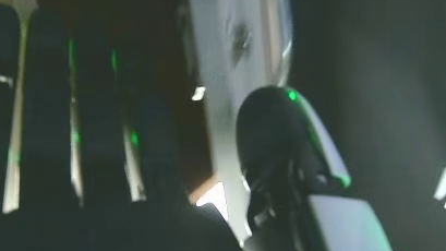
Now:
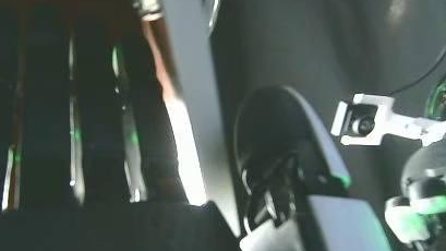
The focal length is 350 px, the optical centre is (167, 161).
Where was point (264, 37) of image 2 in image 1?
[356, 95]
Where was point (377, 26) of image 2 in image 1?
out of view
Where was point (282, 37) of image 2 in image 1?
[376, 97]
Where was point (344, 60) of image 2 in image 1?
[440, 126]
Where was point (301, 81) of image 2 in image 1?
[391, 142]
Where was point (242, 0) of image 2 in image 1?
[337, 58]
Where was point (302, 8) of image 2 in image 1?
[400, 70]
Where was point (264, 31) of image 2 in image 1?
[357, 88]
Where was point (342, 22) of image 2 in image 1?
[442, 87]
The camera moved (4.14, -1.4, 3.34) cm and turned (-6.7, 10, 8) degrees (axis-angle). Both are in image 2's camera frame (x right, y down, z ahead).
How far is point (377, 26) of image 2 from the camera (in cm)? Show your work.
In image 1: out of view, so can't triangulate
Depth by eye ~ 68.8 cm
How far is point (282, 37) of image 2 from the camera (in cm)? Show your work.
In image 1: (376, 97)
Lens distortion: too large to triangulate
Depth by eye ~ 78.2 cm
